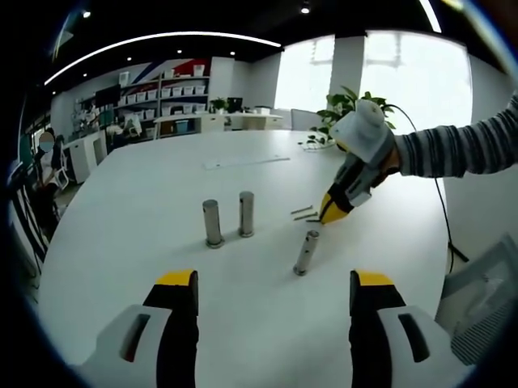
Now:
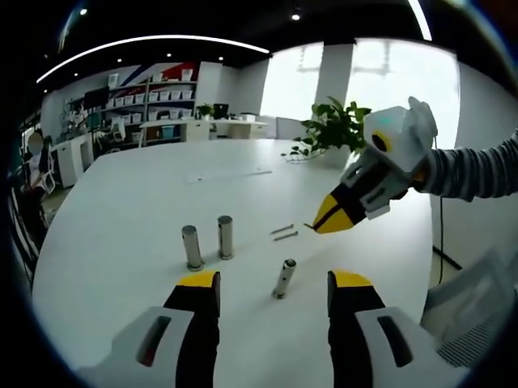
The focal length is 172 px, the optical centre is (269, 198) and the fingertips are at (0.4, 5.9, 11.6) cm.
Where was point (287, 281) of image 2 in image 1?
[310, 255]
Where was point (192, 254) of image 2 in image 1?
[212, 230]
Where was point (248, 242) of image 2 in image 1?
[268, 222]
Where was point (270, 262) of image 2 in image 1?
[290, 241]
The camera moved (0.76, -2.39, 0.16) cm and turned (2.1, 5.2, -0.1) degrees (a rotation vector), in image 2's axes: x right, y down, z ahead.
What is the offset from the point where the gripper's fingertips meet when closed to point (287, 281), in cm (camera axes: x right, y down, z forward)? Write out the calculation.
Match in image 1: (310, 255)
Lens distortion: too large to triangulate
Depth ≈ 17.6 cm
Right of the camera ≈ 2.0 cm
Down from the camera ≈ 9.4 cm
Offset = (right, down, depth) - fingertips = (2.0, 9.4, 17.6) - (0.4, 5.9, 11.6) = (1.6, 3.5, 6.0) cm
Between the fingers? no
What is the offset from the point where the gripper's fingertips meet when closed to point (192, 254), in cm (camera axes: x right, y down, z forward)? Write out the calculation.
Match in image 1: (212, 230)
Lens distortion: too large to triangulate
Depth ≈ 19.4 cm
Right of the camera ≈ -9.9 cm
Down from the camera ≈ 7.1 cm
Offset = (right, down, depth) - fingertips = (-9.9, 7.1, 19.4) - (0.4, 5.9, 11.6) = (-10.3, 1.2, 7.8) cm
Between the fingers? no
